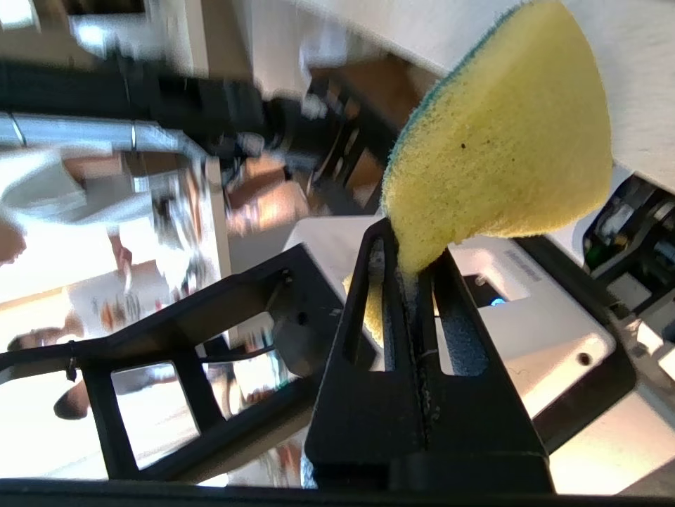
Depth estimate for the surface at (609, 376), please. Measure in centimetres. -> approx. 37.0 cm
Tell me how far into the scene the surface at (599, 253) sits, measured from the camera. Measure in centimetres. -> approx. 101.0 cm
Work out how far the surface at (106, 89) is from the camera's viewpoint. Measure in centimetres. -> approx. 41.6 cm
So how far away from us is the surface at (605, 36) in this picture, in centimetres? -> approx. 28.5 cm
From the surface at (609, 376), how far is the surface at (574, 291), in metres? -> approx. 0.085 m
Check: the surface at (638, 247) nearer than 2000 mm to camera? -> yes
